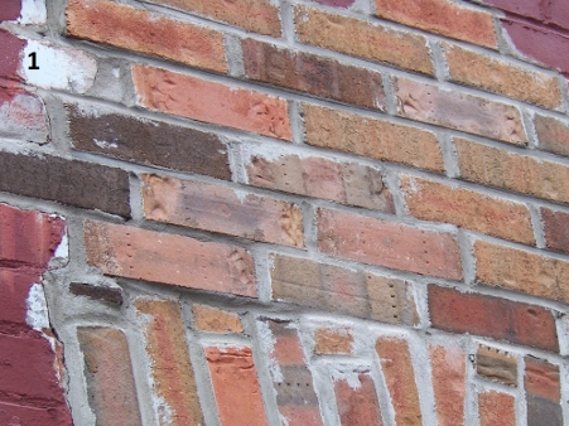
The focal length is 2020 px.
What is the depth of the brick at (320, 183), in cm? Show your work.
Opposite edges: (246, 166), (390, 193)
True span ≈ 17.3 cm
Span in pixels = √((390 − 246)² + (193 − 166)²) = 147 px
Depth = focal length × true span ÷ span in pixels = 2020 × 17.3 ÷ 147 = 237.7 cm
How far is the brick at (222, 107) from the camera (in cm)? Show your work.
Opposite edges: (134, 83), (290, 122)
True span ≈ 18.3 cm
Span in pixels = √((290 − 134)² + (122 − 83)²) = 161 px
Depth = focal length × true span ÷ span in pixels = 2020 × 18.3 ÷ 161 = 229.6 cm
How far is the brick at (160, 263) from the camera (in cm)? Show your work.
Opposite edges: (85, 245), (254, 272)
True span ≈ 18.5 cm
Span in pixels = √((254 − 85)² + (272 − 245)²) = 171 px
Depth = focal length × true span ÷ span in pixels = 2020 × 18.5 ÷ 171 = 218.5 cm
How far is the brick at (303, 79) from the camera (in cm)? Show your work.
Opposite edges: (242, 58), (384, 93)
True span ≈ 17.7 cm
Span in pixels = √((384 − 242)² + (93 − 58)²) = 146 px
Depth = focal length × true span ÷ span in pixels = 2020 × 17.7 ÷ 146 = 244.9 cm
